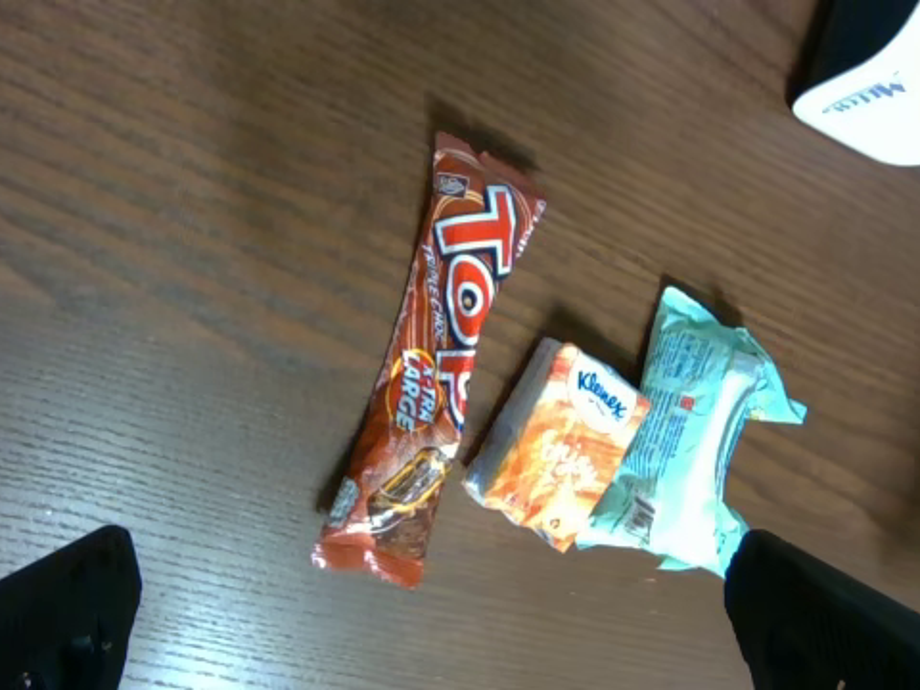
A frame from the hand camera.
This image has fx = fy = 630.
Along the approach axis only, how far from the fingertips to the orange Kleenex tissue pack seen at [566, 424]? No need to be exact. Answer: about 14 centimetres
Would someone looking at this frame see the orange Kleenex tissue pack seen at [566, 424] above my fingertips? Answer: yes
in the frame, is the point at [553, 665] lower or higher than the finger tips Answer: lower
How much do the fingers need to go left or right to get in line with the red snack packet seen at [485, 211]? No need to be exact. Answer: 2 centimetres right
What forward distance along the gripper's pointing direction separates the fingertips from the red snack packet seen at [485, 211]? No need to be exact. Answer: about 15 centimetres
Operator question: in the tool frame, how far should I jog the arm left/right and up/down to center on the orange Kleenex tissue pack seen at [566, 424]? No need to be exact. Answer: 5 centimetres right and 6 centimetres down
